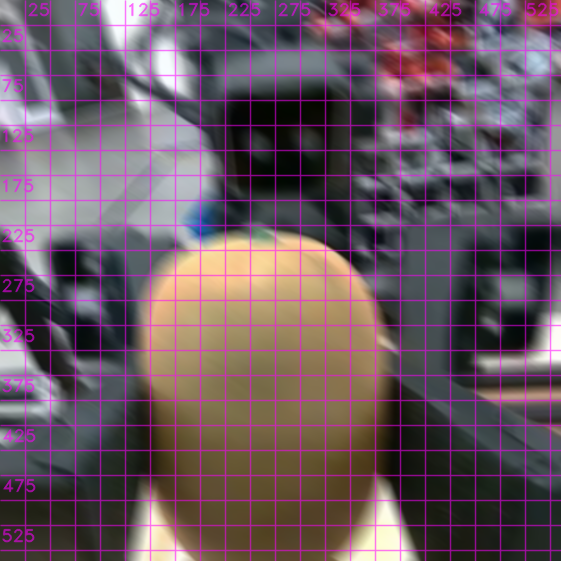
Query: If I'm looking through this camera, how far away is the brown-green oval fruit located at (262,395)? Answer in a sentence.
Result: Looking through the camera, the brown-green oval fruit located at (262,395) is about 8.1 centimeters away.
